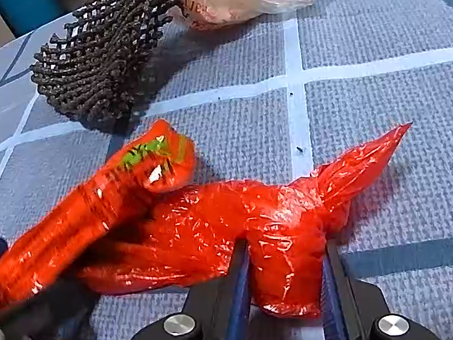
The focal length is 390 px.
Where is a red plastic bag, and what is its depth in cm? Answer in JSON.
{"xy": [185, 238], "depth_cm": 13.6}
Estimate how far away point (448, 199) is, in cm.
14.0
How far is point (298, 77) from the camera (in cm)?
20.5
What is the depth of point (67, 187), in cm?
19.9
